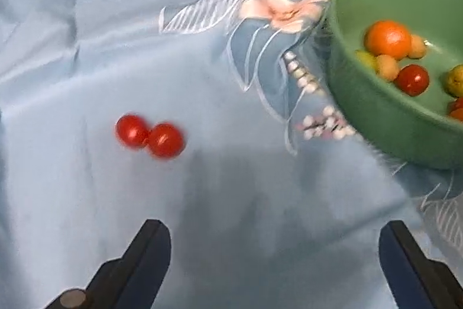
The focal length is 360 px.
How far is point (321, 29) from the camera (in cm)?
33.5
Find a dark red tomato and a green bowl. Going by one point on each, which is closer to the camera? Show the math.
Dark red tomato: pixel (167, 142), depth ≈ 25.7 cm
Green bowl: pixel (417, 129), depth ≈ 22.8 cm
Comparison: 22.8 < 25.7
Closer to the camera: green bowl
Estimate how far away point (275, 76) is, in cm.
30.5
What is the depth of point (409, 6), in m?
0.351
